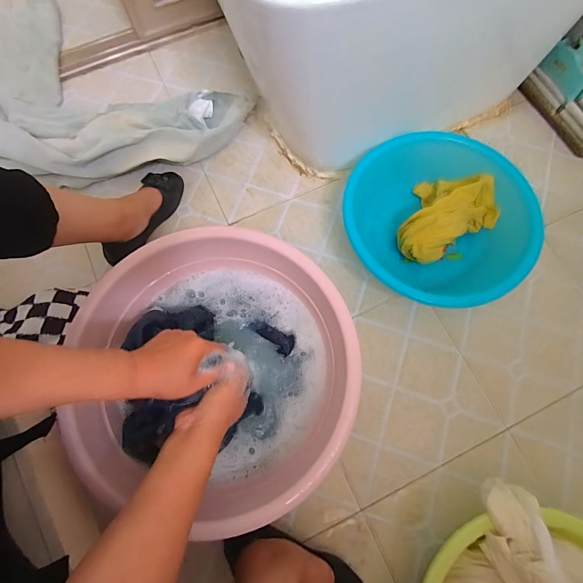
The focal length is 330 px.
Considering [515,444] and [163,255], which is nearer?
[163,255]

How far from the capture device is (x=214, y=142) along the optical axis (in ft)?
2.422

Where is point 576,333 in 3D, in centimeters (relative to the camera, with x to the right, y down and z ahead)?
(56.9, 8.4, 65.9)

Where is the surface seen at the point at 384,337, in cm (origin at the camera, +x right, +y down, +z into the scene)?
(18.2, 8.9, 64.5)

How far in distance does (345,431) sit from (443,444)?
0.274 metres

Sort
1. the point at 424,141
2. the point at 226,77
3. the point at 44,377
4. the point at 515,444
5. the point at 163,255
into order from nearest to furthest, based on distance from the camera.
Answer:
the point at 44,377, the point at 163,255, the point at 515,444, the point at 424,141, the point at 226,77

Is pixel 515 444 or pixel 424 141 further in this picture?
pixel 424 141

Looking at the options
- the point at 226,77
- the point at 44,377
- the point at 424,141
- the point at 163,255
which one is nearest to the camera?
the point at 44,377

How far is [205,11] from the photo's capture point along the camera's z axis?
2.799 ft

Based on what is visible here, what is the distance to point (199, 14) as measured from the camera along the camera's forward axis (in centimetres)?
85.5

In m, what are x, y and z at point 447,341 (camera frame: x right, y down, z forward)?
(0.304, 0.097, 0.646)

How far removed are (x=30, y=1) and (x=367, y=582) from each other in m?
1.572

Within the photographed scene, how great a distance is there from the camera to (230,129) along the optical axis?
0.759 meters

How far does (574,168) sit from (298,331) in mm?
768

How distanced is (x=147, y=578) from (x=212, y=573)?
0.366 meters

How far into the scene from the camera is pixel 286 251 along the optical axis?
0.511 meters

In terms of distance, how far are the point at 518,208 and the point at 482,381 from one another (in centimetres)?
34.1

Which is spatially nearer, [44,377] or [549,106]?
[44,377]

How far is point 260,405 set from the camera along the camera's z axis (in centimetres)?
52.8

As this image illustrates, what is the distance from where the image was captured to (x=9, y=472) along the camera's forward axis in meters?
0.369

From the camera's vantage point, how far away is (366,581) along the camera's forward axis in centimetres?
54.1

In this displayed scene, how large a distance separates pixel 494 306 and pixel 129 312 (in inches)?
27.54

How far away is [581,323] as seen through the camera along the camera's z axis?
2.184 feet
